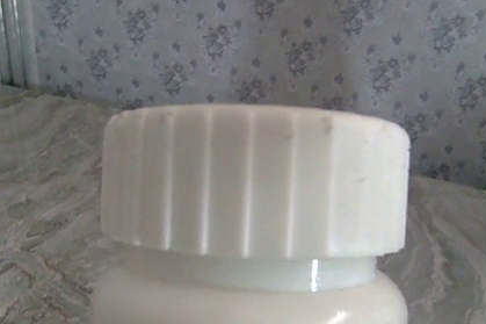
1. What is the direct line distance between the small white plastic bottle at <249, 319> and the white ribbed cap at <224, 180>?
1.5 cm
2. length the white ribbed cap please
3.8 cm
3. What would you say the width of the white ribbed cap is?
1.5 cm
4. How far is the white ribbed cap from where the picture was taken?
4.6 cm
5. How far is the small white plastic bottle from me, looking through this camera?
4.7 cm
